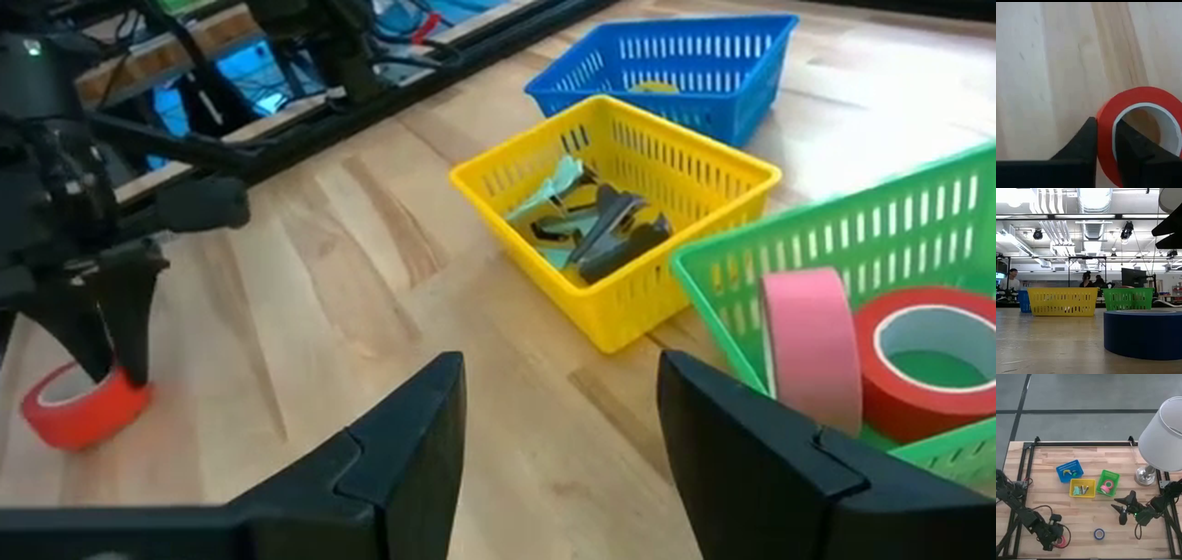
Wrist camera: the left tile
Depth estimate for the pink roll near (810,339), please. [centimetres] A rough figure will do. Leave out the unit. 20
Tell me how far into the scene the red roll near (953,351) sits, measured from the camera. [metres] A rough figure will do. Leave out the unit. 0.22
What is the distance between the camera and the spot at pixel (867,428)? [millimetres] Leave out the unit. 215
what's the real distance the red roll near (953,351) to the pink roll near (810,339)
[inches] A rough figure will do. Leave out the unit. 3
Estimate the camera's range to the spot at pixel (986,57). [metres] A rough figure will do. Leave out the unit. 0.38
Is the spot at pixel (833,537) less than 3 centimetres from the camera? no
